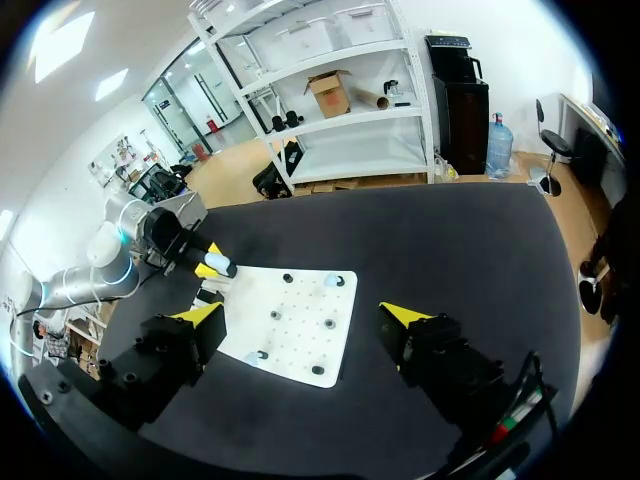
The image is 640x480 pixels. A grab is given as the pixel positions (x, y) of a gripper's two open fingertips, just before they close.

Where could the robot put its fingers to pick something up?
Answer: [[202, 257], [218, 243]]

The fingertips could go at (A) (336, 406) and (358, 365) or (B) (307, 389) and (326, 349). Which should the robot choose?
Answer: B

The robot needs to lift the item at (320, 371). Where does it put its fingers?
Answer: [[315, 382], [321, 358]]

